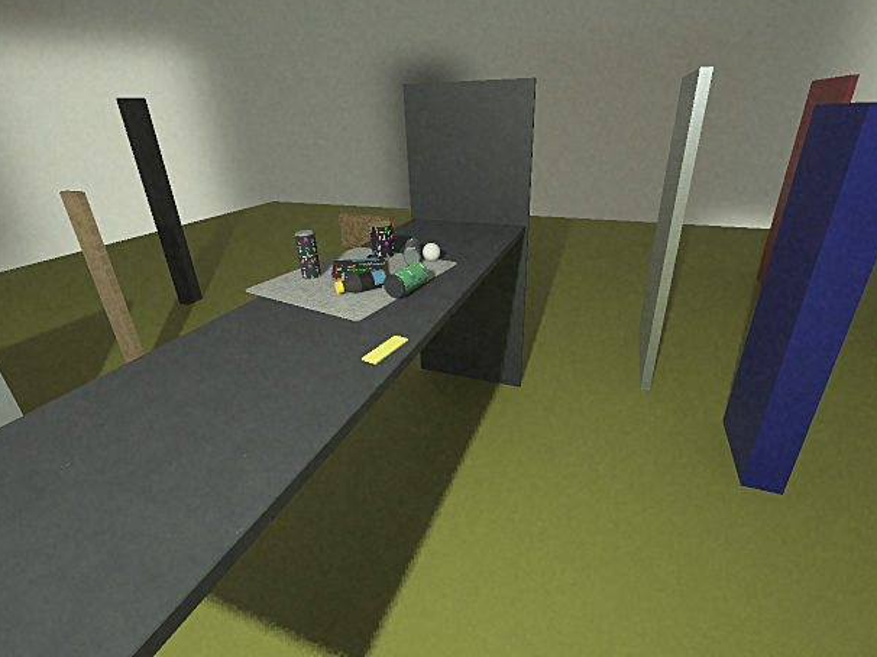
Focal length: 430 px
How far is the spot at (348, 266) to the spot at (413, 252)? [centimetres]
20.1
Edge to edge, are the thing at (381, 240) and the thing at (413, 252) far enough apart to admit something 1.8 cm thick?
yep
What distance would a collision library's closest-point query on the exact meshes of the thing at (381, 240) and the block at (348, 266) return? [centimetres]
4.1
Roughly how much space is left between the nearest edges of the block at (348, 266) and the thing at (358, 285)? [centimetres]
6.0
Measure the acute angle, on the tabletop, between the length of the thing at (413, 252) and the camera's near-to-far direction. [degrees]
0
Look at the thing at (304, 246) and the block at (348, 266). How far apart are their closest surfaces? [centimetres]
3.5
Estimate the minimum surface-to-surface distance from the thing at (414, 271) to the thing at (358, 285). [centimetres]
1.6
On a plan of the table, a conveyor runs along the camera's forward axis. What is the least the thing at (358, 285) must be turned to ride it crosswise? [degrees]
29
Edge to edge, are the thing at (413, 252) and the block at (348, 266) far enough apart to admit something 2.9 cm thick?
yep
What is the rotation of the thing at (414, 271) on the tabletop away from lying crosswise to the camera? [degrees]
61
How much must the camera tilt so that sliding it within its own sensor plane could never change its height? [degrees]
63
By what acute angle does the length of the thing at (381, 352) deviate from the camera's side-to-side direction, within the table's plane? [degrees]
58
